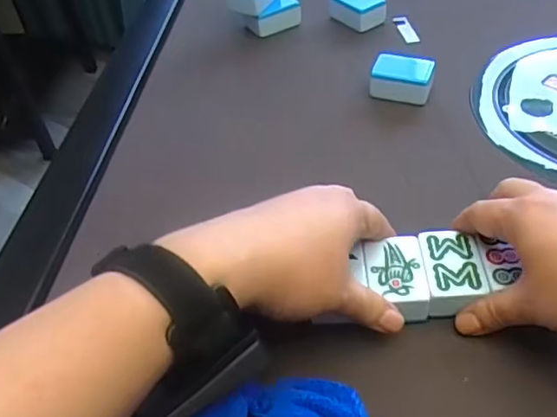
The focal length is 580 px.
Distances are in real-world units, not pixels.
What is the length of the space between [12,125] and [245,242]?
4.932 feet

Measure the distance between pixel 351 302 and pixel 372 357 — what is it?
0.212 feet

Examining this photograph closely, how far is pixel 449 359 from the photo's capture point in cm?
36.2

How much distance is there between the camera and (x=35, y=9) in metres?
1.878

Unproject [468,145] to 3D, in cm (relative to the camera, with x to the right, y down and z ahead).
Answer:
(15.9, -5.3, 48.3)

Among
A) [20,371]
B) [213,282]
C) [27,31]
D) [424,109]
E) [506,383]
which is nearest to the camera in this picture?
[20,371]

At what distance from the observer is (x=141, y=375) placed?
9.71 inches

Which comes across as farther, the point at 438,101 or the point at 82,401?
the point at 438,101

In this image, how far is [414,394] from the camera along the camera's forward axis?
0.360 metres

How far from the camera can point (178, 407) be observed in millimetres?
287

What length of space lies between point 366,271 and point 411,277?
2.8 cm

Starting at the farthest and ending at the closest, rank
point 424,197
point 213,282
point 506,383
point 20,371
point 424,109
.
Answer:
point 424,109, point 424,197, point 506,383, point 213,282, point 20,371

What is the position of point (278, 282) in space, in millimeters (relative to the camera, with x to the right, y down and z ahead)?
(0, 36, 283)

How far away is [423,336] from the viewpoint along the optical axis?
1.208 ft

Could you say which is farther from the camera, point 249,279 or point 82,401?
point 249,279

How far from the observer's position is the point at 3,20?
6.163 ft

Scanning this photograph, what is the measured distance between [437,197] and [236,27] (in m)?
0.309

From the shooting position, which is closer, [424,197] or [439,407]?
[439,407]

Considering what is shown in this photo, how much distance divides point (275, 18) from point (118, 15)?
1.381 metres

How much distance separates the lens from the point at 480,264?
36.6cm

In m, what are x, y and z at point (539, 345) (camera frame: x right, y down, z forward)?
(0.157, 0.083, 0.345)

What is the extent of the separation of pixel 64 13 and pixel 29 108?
46.0 cm

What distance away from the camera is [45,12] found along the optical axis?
6.148 ft
